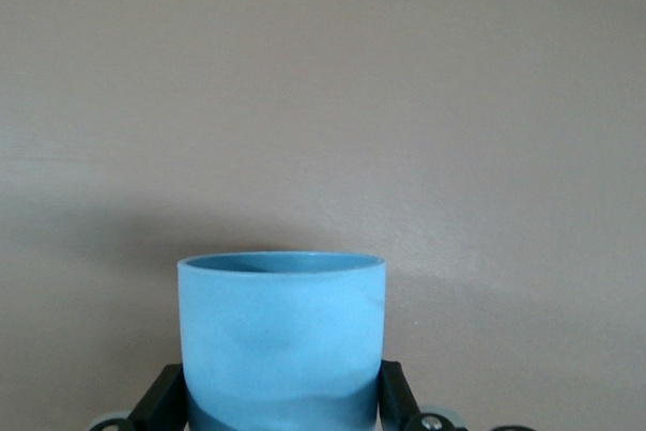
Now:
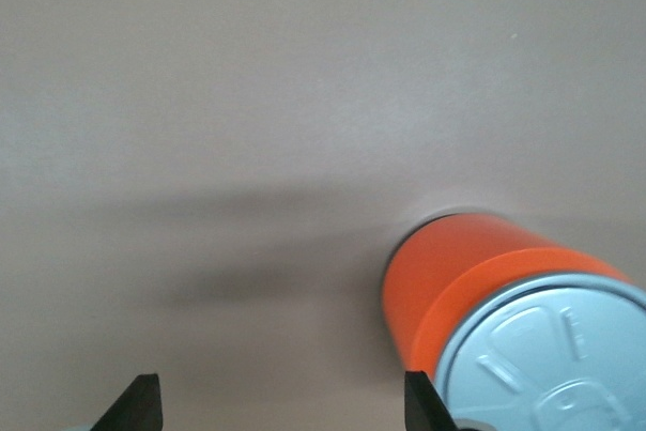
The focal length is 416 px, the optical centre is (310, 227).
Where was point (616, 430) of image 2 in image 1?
out of view
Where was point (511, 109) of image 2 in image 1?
out of view
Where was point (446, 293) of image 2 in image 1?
out of view
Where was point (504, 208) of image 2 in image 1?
out of view
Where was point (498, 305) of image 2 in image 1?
out of view
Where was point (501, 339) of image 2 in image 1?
out of view
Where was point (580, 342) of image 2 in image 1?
out of view
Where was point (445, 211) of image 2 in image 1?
out of view
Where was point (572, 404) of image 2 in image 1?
out of view
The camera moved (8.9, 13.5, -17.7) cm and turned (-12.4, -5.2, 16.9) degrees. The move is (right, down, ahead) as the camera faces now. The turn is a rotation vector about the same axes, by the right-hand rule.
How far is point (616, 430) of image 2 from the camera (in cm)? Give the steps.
Match in image 1: out of view, so can't triangulate
Estimated depth ≈ 27.2 cm
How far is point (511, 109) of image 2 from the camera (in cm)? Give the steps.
Match in image 1: out of view, so can't triangulate
Estimated depth ≈ 43.3 cm
